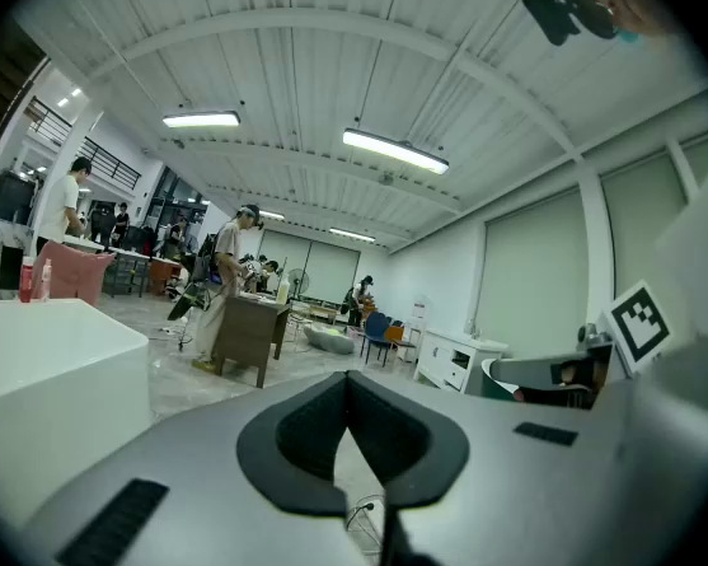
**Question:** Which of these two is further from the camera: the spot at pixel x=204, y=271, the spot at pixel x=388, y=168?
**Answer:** The spot at pixel x=388, y=168.

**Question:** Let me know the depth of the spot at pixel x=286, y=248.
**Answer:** ~4.74 metres.

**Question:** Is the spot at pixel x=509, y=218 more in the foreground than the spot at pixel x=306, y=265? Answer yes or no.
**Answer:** Yes.

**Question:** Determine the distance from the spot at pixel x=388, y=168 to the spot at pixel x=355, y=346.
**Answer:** ~3.07 metres.

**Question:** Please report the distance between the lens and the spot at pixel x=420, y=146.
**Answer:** ~1.96 metres.

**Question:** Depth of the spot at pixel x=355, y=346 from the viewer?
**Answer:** ~3.54 metres.

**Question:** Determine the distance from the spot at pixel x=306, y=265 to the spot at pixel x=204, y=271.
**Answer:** ~3.40 metres.

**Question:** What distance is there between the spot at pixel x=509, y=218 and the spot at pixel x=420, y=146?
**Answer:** ~1.61 metres.

